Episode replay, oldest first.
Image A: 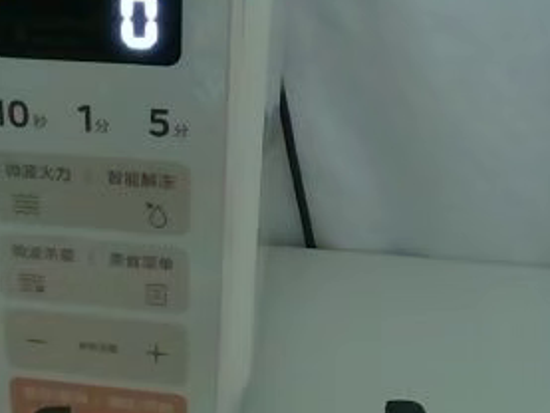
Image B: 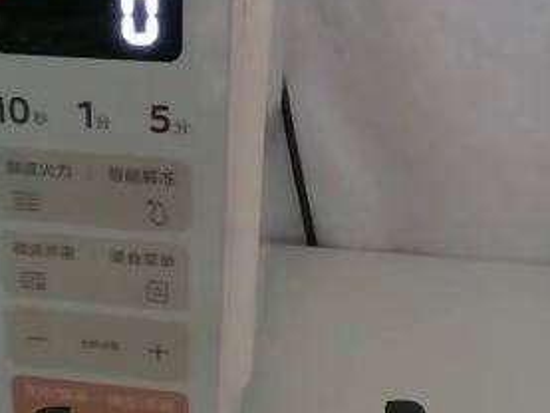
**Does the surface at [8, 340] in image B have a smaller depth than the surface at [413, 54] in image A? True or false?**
True.

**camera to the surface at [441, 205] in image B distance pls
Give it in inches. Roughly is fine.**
About 21 inches.

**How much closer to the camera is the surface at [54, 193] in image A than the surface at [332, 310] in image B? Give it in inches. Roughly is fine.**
10 inches.

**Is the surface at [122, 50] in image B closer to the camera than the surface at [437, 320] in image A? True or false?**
True.

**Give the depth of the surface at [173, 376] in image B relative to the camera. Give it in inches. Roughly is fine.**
About 10 inches.

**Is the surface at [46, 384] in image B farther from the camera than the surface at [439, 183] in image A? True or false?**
False.

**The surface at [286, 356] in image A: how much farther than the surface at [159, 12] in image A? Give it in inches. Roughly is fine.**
About 9 inches.

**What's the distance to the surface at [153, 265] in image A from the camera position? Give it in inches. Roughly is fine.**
About 9 inches.

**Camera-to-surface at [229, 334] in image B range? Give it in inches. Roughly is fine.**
About 10 inches.

